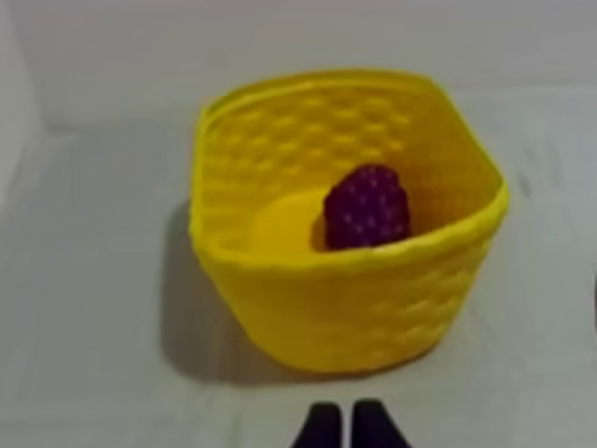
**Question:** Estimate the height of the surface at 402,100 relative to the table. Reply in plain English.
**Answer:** The surface at 402,100 is 88 millimeters above the table.

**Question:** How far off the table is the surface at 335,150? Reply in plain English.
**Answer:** Relative to the table, the height of the surface at 335,150 is 40 millimeters.

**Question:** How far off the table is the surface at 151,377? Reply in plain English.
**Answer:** Relative to the table, the height of the surface at 151,377 is 0 millimeters.

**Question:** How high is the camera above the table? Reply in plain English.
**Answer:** The lens's height over the table is 326 millimeters.

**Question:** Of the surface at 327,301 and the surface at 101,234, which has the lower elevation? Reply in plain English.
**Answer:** Of the surface at 327,301 and the surface at 101,234, the surface at 101,234 is lower.

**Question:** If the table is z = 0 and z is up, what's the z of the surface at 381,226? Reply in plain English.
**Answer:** Relative to the table, the height of the surface at 381,226 is 43 millimeters.

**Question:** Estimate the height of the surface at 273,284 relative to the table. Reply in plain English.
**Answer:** Measured up from the table, the surface at 273,284 is at 98 millimeters.

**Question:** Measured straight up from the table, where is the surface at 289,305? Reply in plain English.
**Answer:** Measured up from the table, the surface at 289,305 is at 80 millimeters.

